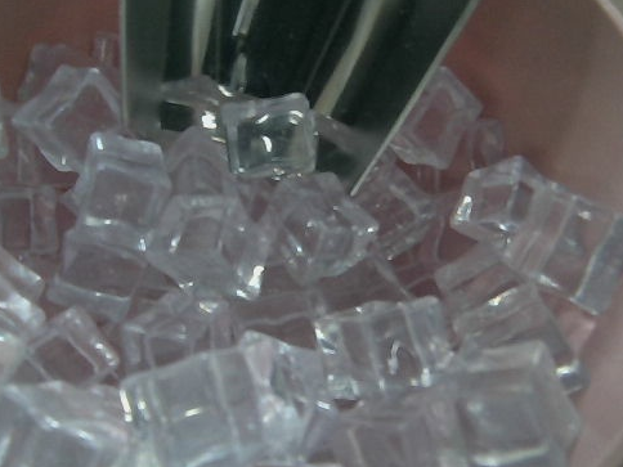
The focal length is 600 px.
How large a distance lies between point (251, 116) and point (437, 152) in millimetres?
66

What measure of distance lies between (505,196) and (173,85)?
104 mm

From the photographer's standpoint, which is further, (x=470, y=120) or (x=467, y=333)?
(x=470, y=120)

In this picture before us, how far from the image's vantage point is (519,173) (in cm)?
17.2

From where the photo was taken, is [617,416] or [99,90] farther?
[99,90]

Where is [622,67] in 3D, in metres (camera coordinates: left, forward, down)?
(-0.087, 0.170, -0.046)

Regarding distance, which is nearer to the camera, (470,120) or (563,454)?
(563,454)

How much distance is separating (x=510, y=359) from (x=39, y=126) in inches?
5.10

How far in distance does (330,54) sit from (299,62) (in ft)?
0.03

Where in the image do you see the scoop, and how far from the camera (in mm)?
[308,5], 175 mm

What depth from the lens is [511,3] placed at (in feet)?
0.62

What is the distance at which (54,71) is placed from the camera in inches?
7.30

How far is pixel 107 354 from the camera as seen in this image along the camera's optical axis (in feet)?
0.49

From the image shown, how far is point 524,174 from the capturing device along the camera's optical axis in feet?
0.56

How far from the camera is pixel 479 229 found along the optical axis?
0.18m

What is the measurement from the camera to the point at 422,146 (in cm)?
19.5

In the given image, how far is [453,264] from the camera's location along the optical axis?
0.623 feet

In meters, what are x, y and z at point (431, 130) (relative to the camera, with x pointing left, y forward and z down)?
(-0.039, 0.195, -0.033)
